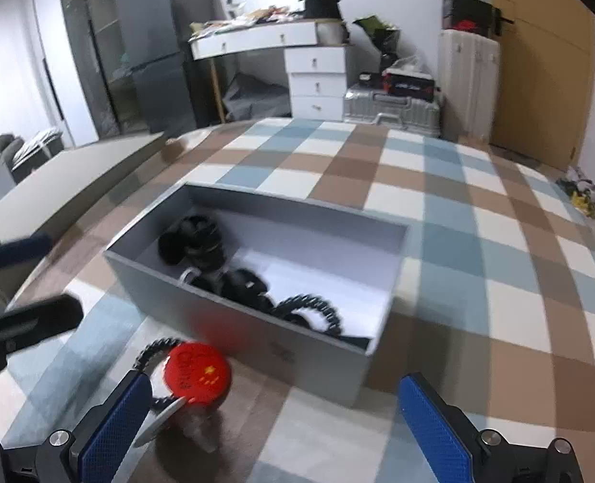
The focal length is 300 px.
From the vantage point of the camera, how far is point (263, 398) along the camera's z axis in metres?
0.155

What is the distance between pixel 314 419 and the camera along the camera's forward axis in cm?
14.4

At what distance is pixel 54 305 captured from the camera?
3.57 inches

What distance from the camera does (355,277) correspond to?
0.219 meters

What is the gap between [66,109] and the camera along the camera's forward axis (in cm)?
213.4

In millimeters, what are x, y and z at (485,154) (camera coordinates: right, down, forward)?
(343, -172, 451)

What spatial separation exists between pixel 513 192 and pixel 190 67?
2003 millimetres

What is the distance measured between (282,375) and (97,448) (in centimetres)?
11.7

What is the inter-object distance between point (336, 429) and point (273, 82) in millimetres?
2304

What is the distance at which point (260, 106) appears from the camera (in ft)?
5.835

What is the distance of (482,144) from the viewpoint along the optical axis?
49.72 inches

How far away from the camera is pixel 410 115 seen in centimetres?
124.8

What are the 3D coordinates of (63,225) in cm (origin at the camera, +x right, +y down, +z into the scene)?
(-29.8, -3.4, 29.6)

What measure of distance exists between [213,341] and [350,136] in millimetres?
420

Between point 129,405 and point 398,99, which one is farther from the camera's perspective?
point 398,99

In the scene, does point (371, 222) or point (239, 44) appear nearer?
point (371, 222)

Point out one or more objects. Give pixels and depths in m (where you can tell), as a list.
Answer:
- grey open box [240,319]: 0.137 m
- red round badge [196,372]: 0.158 m
- black coil hair tie [307,302]

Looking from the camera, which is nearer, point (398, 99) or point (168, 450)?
point (168, 450)
